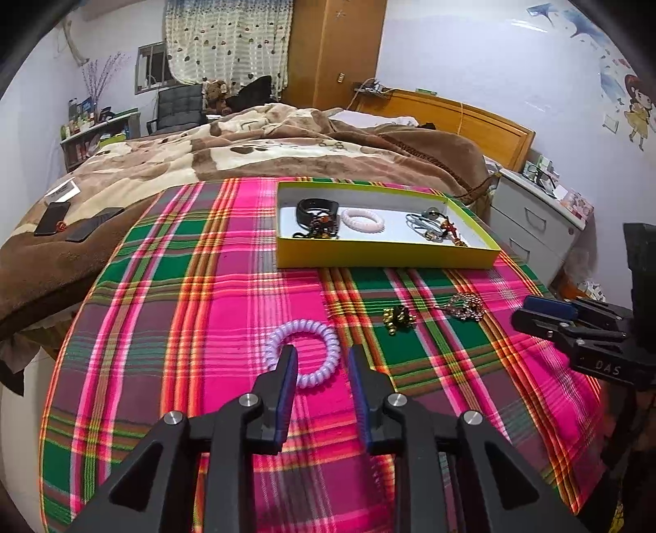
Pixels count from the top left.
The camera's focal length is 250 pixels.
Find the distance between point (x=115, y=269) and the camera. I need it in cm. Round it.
20 centimetres.
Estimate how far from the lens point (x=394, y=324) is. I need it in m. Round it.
0.20 metres.
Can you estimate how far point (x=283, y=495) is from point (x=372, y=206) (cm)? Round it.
37 centimetres.
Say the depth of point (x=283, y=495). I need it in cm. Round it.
10 centimetres.
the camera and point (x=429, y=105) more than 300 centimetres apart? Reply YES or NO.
NO.
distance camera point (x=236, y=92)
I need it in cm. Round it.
182 centimetres.
